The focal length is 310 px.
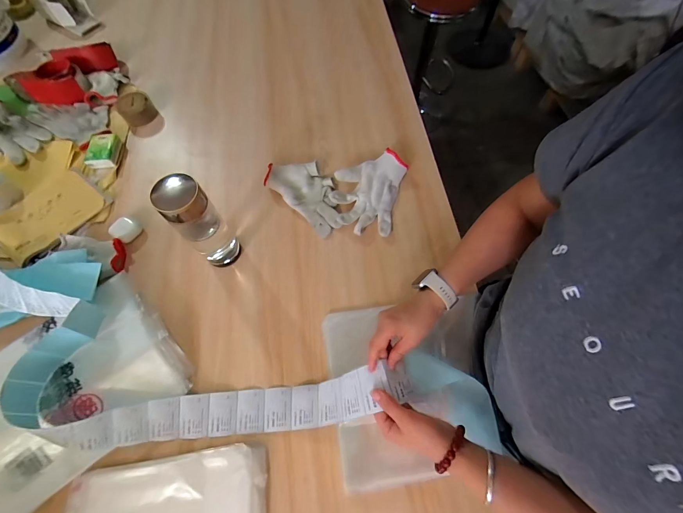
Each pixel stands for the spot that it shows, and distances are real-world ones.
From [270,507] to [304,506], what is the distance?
0.046 m

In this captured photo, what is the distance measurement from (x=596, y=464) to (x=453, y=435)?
0.576 feet

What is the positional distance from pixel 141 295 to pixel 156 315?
0.048 metres

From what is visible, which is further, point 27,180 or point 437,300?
point 27,180

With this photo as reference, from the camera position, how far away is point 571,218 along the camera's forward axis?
0.246 meters

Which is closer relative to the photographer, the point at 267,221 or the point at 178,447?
the point at 178,447

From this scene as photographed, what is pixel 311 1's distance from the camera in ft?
2.712

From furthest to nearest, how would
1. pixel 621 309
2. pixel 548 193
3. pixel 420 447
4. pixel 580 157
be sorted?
1. pixel 420 447
2. pixel 548 193
3. pixel 580 157
4. pixel 621 309

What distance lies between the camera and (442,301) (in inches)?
16.42

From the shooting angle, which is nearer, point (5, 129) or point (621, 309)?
point (621, 309)

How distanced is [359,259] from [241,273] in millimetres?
217

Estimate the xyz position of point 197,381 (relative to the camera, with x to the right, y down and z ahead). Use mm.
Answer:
(-222, 192, 477)

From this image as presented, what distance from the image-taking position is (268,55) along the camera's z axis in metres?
0.802

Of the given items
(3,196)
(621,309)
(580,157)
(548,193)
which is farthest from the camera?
(3,196)

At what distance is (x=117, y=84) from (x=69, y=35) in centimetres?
28.5

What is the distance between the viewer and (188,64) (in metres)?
0.816

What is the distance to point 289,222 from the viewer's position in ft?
1.996

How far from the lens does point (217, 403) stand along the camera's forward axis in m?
0.469

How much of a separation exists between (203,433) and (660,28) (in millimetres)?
1978

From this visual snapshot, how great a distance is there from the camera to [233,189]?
64.4cm

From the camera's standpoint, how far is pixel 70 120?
0.688m

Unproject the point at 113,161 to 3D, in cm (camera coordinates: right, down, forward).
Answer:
(-47.5, -19.7, 64.5)

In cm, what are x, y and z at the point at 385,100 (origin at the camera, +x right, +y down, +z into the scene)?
(10.4, -36.6, 72.7)
